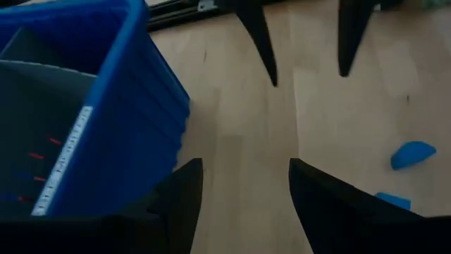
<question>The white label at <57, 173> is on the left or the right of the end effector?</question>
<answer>left</answer>
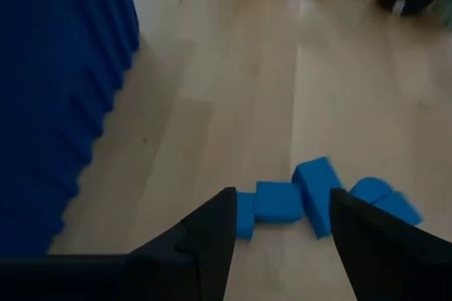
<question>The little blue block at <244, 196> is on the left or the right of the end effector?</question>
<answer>left</answer>
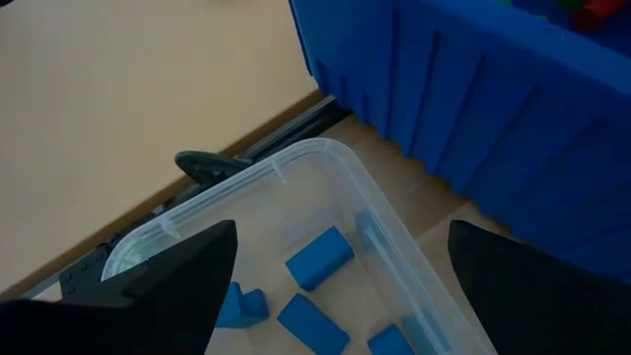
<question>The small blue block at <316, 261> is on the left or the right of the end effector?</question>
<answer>left</answer>
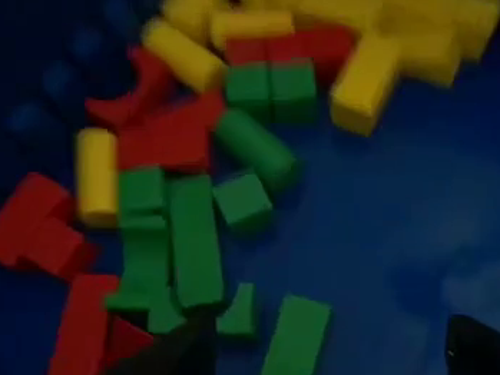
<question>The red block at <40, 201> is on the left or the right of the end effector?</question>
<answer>left</answer>
